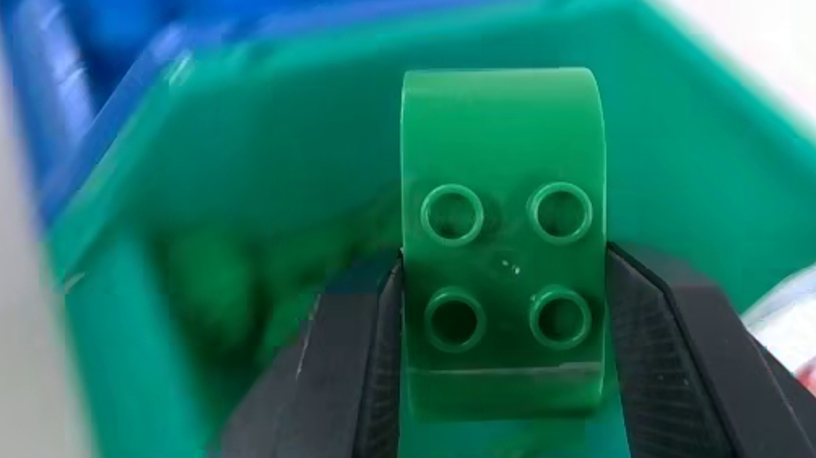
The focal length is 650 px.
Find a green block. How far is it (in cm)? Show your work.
Pixel: (499, 241)
Endpoints: (501, 70), (507, 418)
Span in pixels = √((507 − 501)² + (418 − 70)²) = 348 px
True span ≈ 5.3 cm
Distance from the camera = focal length × true span / span in pixels = 650 × 5.3 / 348 = 9.9 cm
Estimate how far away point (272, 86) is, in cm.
14.9
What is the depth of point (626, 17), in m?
0.20
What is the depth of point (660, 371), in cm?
7.0
